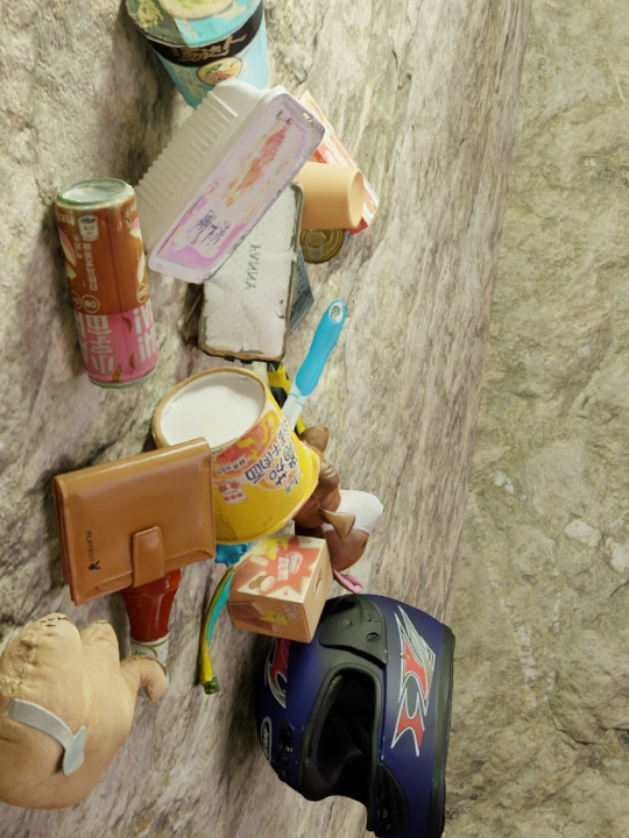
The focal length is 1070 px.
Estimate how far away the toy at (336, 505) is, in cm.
127.0
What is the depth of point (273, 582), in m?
1.181
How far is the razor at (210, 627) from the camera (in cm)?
113.5
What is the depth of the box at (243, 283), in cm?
100.4
